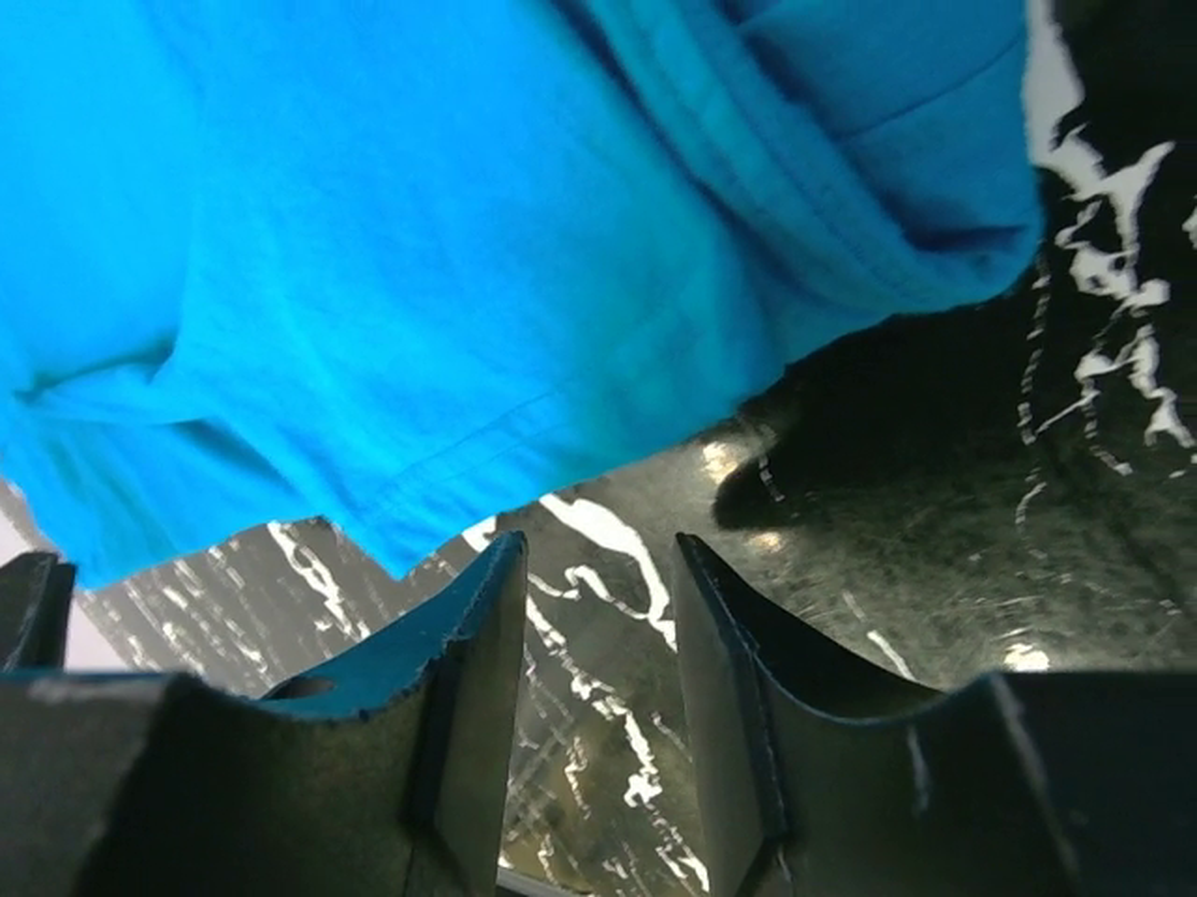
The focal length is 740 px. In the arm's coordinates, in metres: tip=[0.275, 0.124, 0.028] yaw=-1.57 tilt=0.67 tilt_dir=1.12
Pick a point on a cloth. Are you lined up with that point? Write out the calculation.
Cloth: at (393, 270)
Going straight down, the gripper lands at: (646, 506)
Error right in the image ≈ -0.043 m
Error up in the image ≈ 0.052 m
Image right, in the arm's axes = (cos(yaw), sin(yaw)) = (cos(-1.57), sin(-1.57)) = (0.001, -1.000)
Image up, in the arm's axes = (-sin(yaw), cos(yaw)) = (1.000, 0.001)
Move = error right × image right + error up × image up = -0.043 × (0.001, -1.000) + 0.052 × (1.000, 0.001) = (0.052, 0.043) m
Goal = tip + move = (0.275, 0.124) + (0.052, 0.043) = (0.327, 0.167) m
Distance to move = √(0.052² + 0.043²) = 0.067 m
Lined up (within 0.02 m)? 0.067 ≥ 0.02, so no
